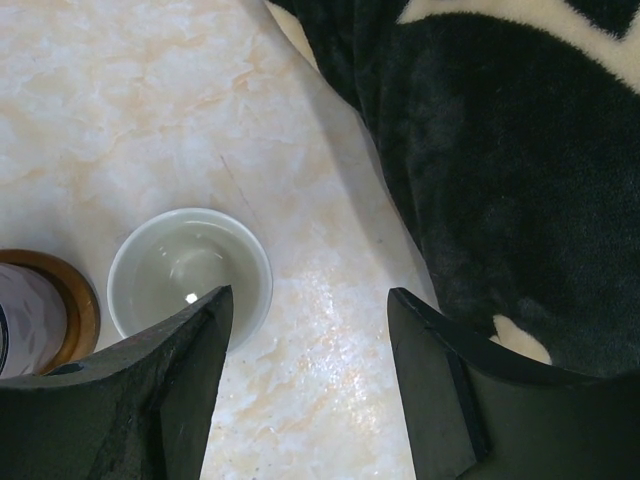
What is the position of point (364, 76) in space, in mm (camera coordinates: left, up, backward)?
(-31, 118, -275)

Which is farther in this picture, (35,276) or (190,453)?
(35,276)

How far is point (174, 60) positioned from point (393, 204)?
22.1 cm

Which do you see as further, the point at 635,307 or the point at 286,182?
the point at 286,182

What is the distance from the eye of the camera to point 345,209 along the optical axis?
0.341m

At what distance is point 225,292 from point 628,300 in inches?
7.09

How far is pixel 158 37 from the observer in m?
0.317

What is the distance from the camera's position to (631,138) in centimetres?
15.8

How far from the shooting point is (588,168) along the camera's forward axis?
0.557ft

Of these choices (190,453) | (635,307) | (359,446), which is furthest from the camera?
(359,446)

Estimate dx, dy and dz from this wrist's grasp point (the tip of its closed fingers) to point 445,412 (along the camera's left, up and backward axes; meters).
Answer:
(-0.032, -0.017, 0.063)

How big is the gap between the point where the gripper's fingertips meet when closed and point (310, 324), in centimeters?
18.3

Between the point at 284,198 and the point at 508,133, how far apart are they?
0.185 metres

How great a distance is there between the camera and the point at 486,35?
0.610 ft

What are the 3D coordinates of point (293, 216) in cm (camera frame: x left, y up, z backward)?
(2.2, 2.3, -33.1)

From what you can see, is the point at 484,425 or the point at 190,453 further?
the point at 190,453

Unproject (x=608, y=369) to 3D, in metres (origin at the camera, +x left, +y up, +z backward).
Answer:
(-0.151, -0.066, -0.202)

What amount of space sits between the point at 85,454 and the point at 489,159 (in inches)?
8.20

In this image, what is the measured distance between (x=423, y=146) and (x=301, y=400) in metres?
0.218

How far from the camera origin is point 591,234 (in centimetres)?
17.8

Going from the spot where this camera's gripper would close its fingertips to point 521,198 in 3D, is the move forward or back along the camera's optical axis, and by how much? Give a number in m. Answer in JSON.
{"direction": "forward", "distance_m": 0.049}

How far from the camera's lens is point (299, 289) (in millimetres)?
327

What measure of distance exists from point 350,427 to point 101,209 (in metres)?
0.265

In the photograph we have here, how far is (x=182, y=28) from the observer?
1.058 ft

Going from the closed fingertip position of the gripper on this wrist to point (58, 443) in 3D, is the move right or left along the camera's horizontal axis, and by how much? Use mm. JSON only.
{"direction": "left", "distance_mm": 32}

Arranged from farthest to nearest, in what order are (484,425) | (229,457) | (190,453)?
(229,457) > (190,453) > (484,425)

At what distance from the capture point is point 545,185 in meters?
0.186
